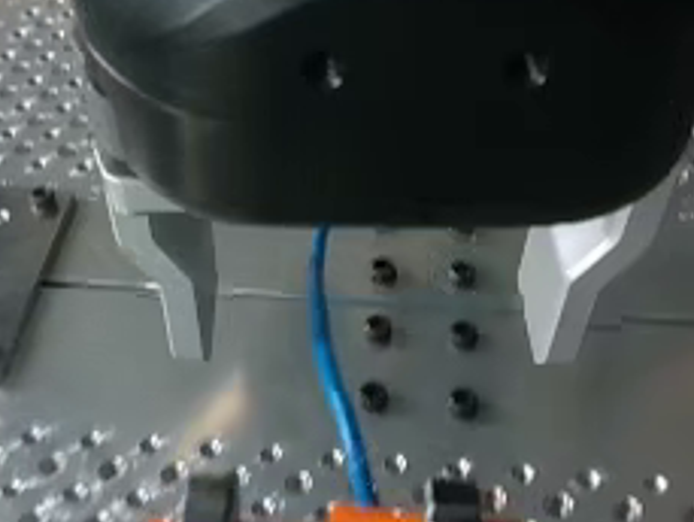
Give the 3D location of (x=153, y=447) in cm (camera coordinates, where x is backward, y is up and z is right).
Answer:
(-30.1, -6.2, -6.4)

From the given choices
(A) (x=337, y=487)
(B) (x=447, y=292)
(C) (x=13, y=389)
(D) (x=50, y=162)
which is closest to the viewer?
(A) (x=337, y=487)

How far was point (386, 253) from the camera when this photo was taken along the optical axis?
0.359 m

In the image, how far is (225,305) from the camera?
34.0 centimetres

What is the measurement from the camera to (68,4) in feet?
1.607

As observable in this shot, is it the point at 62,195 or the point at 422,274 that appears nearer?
the point at 422,274

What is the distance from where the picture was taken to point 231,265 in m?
0.355

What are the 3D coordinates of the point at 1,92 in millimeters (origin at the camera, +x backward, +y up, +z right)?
(-436, 80, -164)

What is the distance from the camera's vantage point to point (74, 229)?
368mm

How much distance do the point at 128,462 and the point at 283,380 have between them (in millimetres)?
59

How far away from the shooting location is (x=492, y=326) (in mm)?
334

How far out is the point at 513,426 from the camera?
303mm

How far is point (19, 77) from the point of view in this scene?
442mm

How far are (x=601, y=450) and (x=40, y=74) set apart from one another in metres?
0.312

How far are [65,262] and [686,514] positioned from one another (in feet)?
0.779

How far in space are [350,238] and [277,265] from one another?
32 mm

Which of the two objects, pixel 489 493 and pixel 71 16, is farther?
pixel 71 16

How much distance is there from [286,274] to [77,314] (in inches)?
3.13

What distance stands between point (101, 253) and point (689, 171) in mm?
243

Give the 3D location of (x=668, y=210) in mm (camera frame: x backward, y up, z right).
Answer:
(-376, 20, 128)

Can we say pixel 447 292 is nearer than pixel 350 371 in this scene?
No

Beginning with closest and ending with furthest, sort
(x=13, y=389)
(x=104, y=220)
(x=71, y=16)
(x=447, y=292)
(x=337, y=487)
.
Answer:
(x=337, y=487) < (x=13, y=389) < (x=447, y=292) < (x=104, y=220) < (x=71, y=16)

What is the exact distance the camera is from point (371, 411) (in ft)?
1.004
